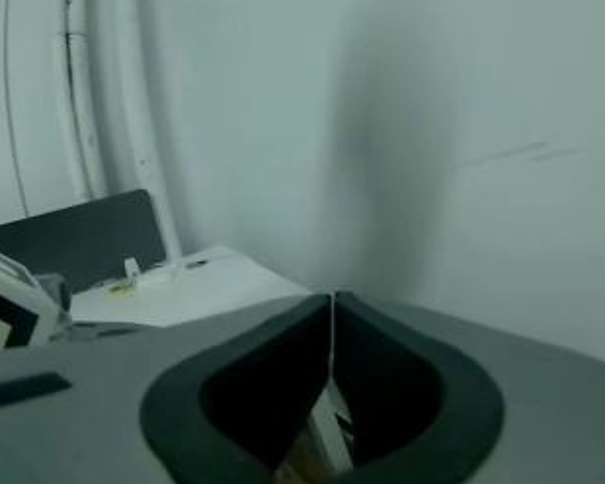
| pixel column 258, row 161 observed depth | 30.0 in |
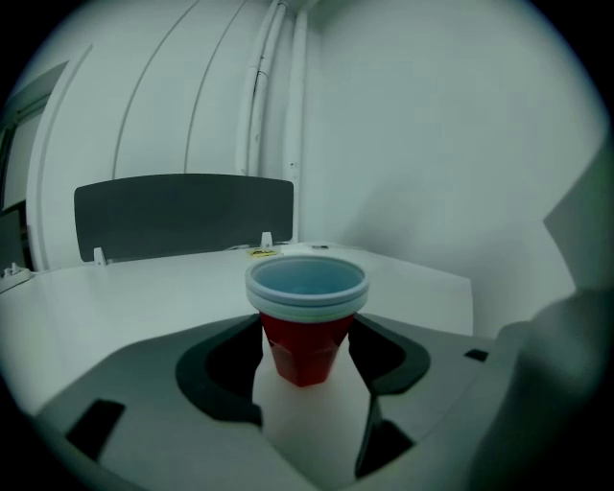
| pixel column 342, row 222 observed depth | 26.7 in |
